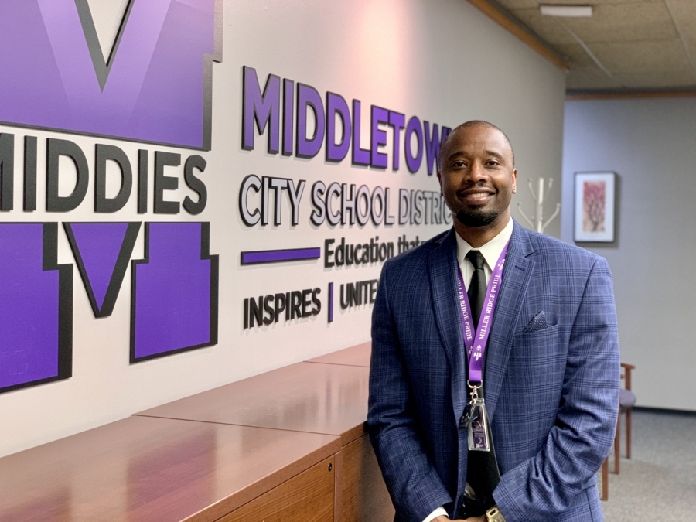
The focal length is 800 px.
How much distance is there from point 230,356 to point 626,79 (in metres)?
6.39

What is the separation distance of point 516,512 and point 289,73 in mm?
1805

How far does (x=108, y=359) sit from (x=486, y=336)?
1.01 metres

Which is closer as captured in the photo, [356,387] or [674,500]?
[356,387]

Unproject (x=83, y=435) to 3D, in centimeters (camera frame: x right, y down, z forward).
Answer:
(-67, 45, 204)

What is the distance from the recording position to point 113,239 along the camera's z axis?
7.01 ft

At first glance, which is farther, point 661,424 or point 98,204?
point 661,424

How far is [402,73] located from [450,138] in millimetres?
2024

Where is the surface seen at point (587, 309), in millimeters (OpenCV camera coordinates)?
(557, 113, 1866)

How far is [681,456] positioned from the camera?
6781mm

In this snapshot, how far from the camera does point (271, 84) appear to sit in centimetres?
283

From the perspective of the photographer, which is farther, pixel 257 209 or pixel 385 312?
pixel 257 209

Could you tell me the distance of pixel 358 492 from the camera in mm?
2262

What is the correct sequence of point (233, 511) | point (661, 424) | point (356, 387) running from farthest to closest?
point (661, 424)
point (356, 387)
point (233, 511)

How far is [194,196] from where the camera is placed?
2475 millimetres

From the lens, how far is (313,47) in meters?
3.13

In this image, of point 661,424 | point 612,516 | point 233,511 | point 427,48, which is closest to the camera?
point 233,511

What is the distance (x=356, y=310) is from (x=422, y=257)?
4.96 feet

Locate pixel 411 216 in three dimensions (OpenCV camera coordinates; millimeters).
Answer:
(328, -230, 4117)

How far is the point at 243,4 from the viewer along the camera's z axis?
105 inches

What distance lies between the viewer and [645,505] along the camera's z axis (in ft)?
18.1

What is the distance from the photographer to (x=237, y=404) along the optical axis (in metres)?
2.42

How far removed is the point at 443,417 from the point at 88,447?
0.86 m
